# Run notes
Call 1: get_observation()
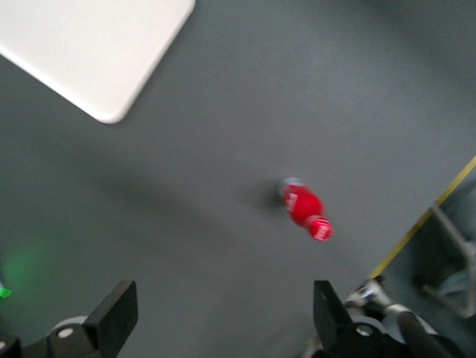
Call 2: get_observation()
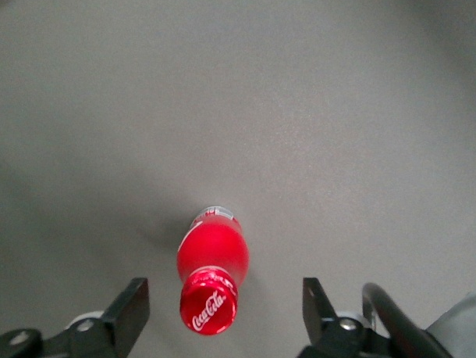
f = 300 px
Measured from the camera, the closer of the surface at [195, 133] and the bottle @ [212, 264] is the bottle @ [212, 264].
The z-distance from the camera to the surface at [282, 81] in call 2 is 0.318 meters.
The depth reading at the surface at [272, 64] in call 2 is 0.316 meters.
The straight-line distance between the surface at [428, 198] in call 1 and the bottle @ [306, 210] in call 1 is 0.332 meters.
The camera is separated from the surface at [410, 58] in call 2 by 0.331 meters.
